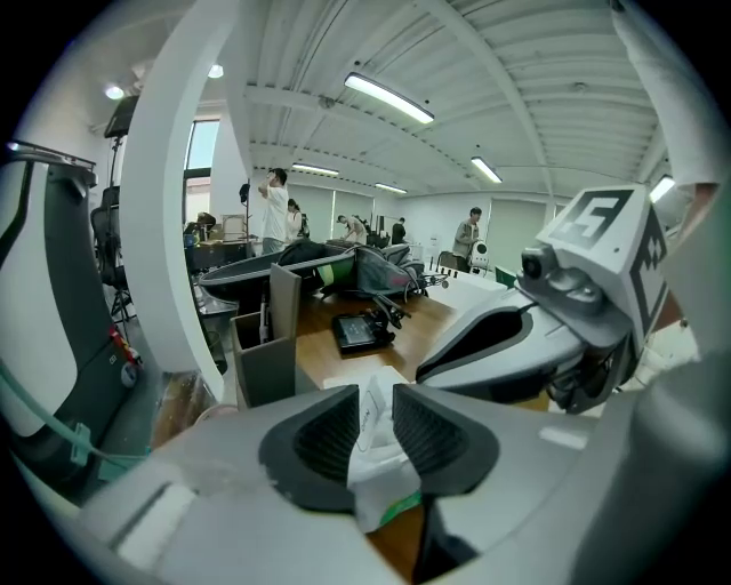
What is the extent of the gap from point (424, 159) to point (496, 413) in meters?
4.423

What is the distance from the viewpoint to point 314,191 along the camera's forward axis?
4629mm

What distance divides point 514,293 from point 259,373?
0.233 metres

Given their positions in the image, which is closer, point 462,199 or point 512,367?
point 512,367

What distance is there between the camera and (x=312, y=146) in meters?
2.928

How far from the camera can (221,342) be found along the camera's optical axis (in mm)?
952

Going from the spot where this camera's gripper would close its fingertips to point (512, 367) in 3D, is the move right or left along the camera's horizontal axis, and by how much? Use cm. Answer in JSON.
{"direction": "right", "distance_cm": 6.7}

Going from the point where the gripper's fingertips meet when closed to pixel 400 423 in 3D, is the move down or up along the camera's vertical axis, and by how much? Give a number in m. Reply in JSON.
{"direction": "down", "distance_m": 0.028}

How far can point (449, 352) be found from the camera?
117 millimetres

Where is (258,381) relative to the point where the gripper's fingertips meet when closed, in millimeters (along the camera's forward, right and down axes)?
(28, -114, 26)

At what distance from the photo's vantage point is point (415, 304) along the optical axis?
21.30 inches

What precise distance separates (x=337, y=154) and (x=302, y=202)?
190.5 centimetres

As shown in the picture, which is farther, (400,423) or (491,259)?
(491,259)

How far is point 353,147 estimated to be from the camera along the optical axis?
2.973 m

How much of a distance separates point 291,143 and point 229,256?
348.3 centimetres

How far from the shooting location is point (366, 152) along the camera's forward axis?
314.3cm

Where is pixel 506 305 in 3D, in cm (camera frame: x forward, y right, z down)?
(11.1, 10.3, 0.6)

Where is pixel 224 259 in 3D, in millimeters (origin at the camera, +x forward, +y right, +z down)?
(984, -1020, -261)

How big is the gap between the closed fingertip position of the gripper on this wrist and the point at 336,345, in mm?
218

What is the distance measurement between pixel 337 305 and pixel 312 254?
15.9 cm

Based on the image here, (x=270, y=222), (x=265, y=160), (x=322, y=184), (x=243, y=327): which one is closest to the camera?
(x=243, y=327)

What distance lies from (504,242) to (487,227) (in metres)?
0.593

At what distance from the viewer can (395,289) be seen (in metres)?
0.531

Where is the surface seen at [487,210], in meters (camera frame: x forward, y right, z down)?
(3.741, 3.046, -2.265)

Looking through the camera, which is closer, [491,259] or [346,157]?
[346,157]

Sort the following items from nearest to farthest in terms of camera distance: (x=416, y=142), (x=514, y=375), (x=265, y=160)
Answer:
(x=514, y=375) < (x=416, y=142) < (x=265, y=160)

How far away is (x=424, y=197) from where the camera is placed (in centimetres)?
497.4
